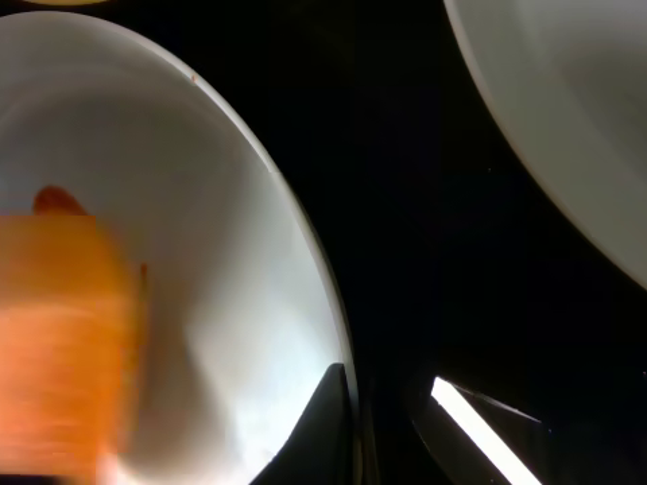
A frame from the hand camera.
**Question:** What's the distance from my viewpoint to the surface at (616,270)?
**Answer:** 83 millimetres.

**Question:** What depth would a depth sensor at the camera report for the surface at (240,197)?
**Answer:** 111 millimetres.

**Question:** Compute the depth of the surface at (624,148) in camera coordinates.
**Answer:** 72 millimetres.

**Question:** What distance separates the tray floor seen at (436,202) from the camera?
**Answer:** 95 millimetres.

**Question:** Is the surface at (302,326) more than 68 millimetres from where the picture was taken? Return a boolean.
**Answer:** True

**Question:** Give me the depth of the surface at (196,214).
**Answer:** 117 millimetres.

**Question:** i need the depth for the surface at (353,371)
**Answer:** 100 millimetres.

